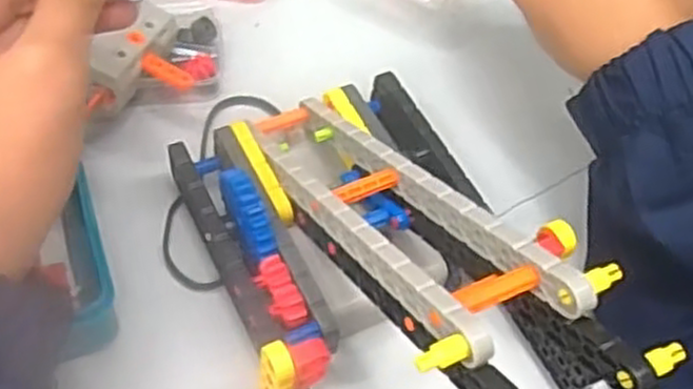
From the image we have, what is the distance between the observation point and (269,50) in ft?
1.26

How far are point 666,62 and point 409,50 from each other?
0.462 ft

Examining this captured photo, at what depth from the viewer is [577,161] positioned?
13.66 inches

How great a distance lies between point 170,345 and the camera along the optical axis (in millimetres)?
299

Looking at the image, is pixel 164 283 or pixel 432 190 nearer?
pixel 432 190

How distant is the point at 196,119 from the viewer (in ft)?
1.16

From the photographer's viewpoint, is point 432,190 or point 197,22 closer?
point 432,190

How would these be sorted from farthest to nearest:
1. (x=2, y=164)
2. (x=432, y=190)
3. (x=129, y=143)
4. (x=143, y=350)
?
(x=129, y=143)
(x=143, y=350)
(x=432, y=190)
(x=2, y=164)

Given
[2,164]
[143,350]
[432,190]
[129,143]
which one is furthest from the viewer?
[129,143]

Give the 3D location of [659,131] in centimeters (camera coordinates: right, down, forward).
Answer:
(10.7, -2.2, 27.9)

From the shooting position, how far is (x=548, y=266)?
220mm

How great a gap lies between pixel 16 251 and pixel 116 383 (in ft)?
0.32

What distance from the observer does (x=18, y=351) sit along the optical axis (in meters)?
0.21

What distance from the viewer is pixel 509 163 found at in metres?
0.36

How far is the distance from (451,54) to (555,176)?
85 mm

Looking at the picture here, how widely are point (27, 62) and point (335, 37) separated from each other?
20.7cm

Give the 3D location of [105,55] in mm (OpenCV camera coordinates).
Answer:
(-99, -57, 314)

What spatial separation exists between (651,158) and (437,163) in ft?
0.26

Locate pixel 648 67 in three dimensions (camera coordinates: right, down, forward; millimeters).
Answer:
(104, -45, 280)

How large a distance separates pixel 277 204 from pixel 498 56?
0.15m

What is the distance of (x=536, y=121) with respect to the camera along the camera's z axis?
36.8cm

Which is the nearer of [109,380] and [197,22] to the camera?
[109,380]

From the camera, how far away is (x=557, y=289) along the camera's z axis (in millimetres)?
219
